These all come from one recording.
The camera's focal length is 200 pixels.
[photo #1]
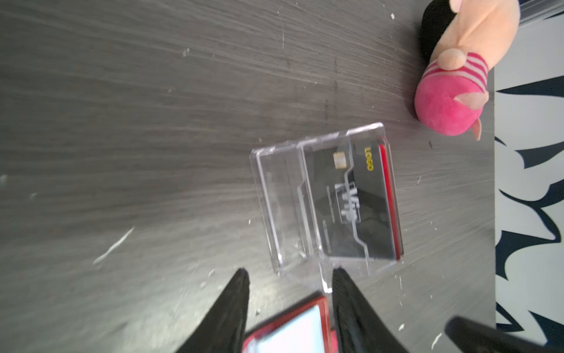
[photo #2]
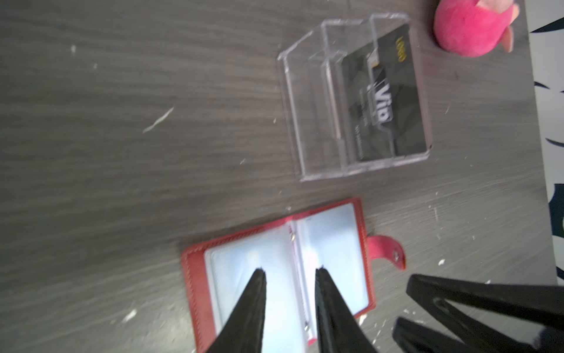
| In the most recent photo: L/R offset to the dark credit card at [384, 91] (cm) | right 7.7 |
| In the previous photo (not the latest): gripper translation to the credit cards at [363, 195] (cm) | right 5.9; up 0.6; forward 6.2 |
